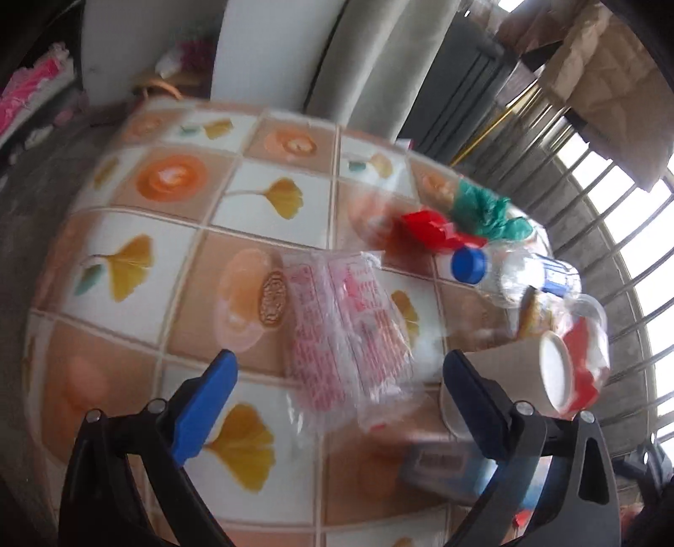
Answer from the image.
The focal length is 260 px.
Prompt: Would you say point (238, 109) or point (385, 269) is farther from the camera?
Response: That's point (238, 109).

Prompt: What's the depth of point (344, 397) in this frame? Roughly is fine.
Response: Roughly 0.14m.

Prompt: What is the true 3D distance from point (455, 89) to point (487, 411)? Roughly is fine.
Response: They're about 0.84m apart.

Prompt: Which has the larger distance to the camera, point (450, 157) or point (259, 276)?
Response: That would be point (450, 157).

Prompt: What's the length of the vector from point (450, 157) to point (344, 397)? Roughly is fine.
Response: Straight line: 0.91m.

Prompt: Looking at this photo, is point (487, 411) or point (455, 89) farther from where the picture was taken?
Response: Point (455, 89), by depth.

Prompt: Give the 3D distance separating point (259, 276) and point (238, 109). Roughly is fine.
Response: Roughly 0.26m.

